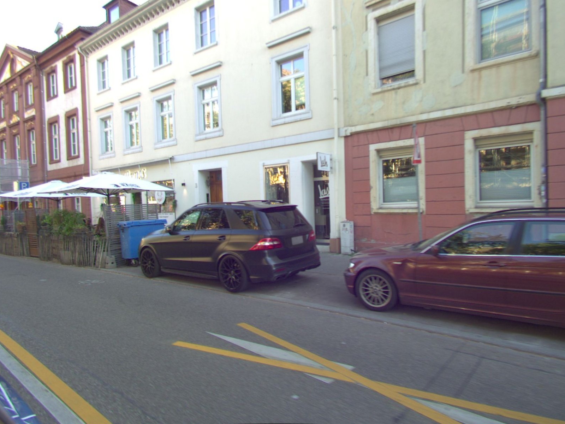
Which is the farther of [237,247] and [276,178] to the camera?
[276,178]

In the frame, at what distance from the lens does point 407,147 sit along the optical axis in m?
9.50

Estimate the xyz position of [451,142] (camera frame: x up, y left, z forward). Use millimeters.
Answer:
(1624, -4092, 8580)

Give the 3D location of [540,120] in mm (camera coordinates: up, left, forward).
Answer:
(1874, -5446, 7478)

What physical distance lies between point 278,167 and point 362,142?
3589 mm

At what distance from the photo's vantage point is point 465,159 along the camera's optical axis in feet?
27.5

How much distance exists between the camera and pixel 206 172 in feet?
47.9

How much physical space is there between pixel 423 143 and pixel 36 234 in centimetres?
1354

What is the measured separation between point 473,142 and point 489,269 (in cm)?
507

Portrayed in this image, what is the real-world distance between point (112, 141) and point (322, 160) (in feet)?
41.4

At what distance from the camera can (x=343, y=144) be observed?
34.3 feet

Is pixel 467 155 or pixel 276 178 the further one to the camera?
pixel 276 178

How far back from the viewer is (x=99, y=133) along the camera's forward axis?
18.6 metres

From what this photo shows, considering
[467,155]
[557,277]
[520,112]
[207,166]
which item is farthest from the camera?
[207,166]

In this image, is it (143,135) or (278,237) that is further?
(143,135)

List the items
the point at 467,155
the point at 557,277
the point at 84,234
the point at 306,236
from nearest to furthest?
the point at 557,277 → the point at 306,236 → the point at 467,155 → the point at 84,234

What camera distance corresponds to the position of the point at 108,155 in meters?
18.1

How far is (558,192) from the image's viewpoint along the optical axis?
7.20m

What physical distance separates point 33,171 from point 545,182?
27.1m

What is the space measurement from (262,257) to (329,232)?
4.87 meters

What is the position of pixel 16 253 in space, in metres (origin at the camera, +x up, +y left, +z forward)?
(-1.62, 10.82, 14.21)

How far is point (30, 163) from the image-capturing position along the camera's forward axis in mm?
23720

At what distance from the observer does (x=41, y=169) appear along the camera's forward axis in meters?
22.3
